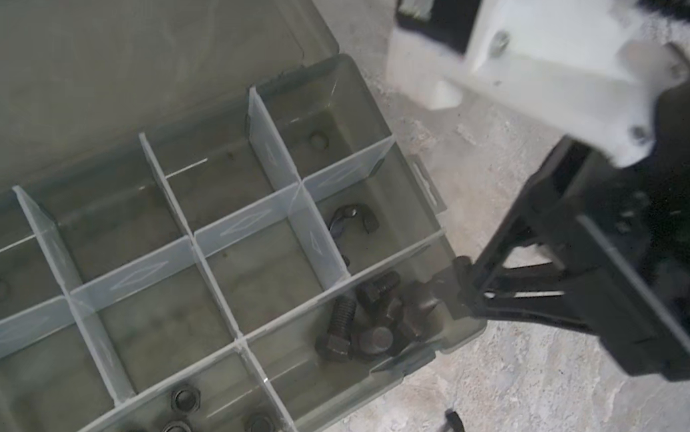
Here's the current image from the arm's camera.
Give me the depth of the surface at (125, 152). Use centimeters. 27.1
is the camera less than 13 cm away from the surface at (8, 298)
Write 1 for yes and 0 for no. 0
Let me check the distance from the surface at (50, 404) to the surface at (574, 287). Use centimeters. 28.8
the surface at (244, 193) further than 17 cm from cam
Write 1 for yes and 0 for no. 1
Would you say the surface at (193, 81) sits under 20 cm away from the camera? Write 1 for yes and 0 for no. 0
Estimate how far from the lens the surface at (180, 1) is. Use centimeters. 35.7
